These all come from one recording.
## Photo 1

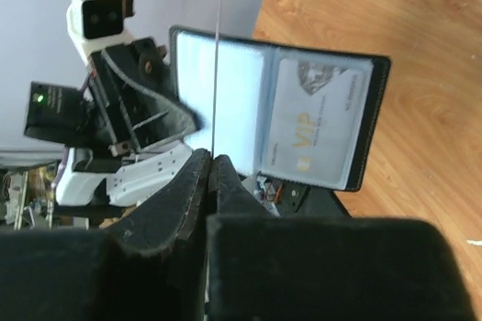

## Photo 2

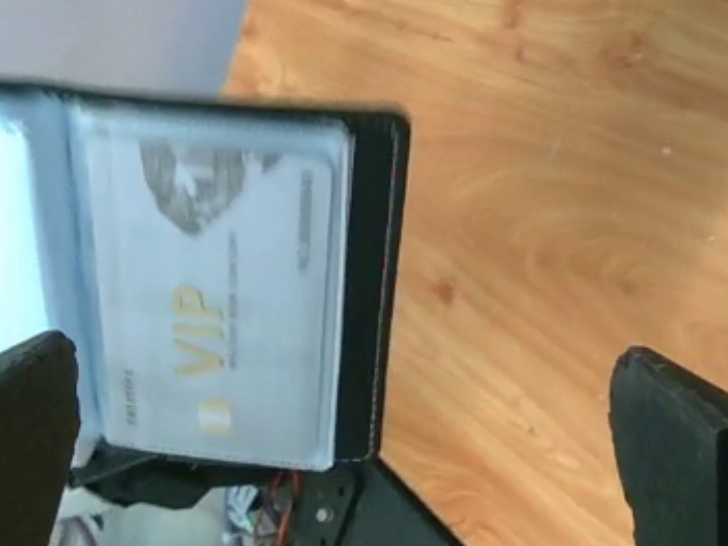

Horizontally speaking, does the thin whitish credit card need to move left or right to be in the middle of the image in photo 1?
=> left
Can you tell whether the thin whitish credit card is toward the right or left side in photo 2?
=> left
